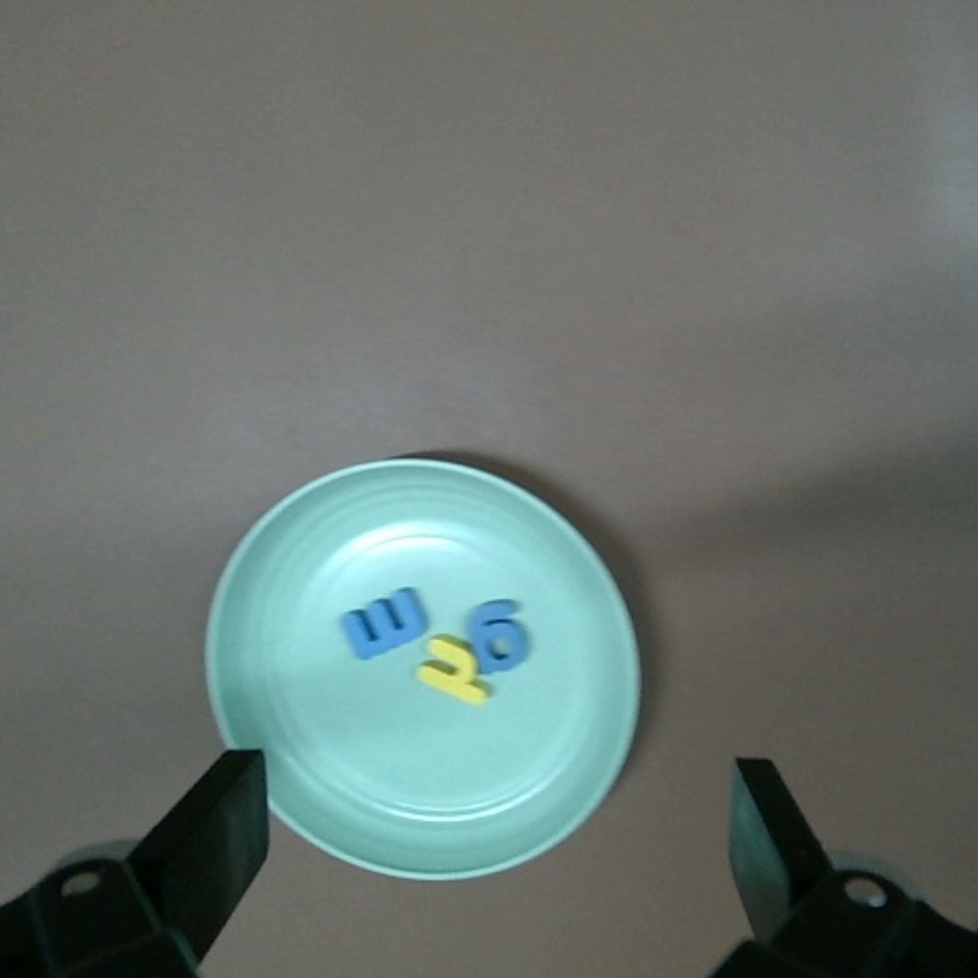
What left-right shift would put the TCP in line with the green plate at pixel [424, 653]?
Left: 5.0 centimetres
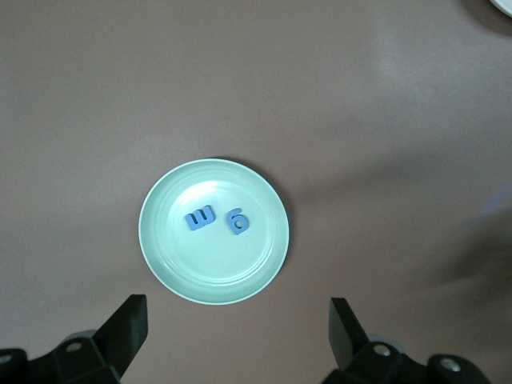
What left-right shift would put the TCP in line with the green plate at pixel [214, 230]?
Left: 5.1 centimetres
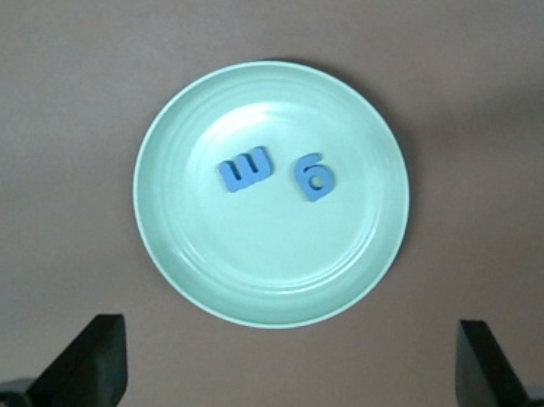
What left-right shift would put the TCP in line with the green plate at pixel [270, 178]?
Left: 3.3 centimetres
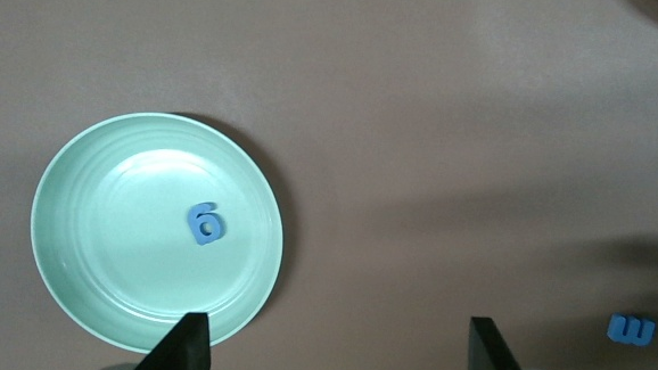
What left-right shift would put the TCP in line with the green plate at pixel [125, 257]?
Left: 19.5 centimetres
